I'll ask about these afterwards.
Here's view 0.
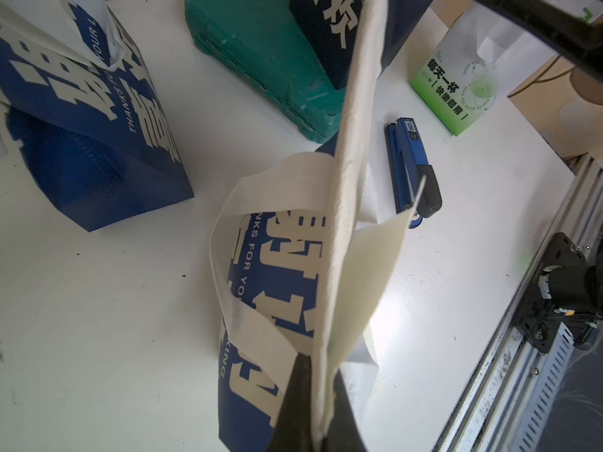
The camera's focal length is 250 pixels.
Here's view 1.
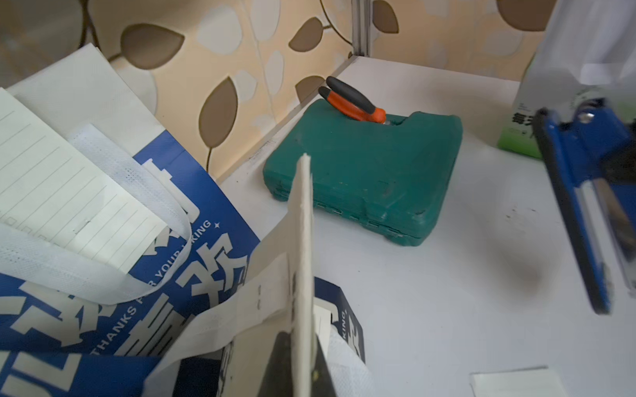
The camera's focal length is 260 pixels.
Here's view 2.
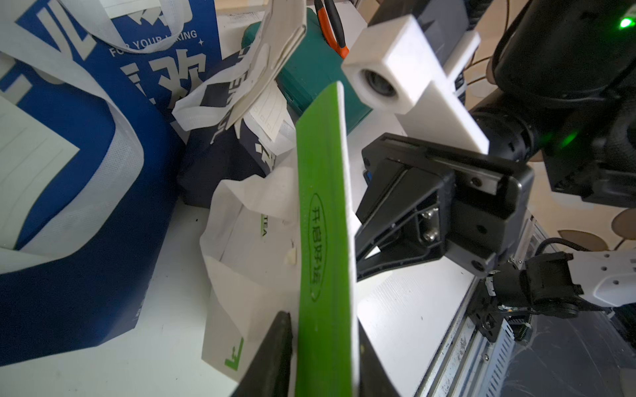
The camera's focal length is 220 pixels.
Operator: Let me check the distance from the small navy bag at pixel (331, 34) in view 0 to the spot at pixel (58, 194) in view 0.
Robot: approx. 0.301 m
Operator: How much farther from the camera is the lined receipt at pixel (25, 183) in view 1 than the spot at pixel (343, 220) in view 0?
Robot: 0.077 m
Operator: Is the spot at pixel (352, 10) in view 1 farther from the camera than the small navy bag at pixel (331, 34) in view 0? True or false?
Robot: true
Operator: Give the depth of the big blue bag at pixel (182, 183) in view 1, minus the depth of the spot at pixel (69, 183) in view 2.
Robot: 0.084 m
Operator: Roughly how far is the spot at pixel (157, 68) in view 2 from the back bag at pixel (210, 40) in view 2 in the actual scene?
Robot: approx. 0.072 m
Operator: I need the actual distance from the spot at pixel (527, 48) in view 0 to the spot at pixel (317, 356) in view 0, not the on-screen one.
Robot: approx. 0.426 m
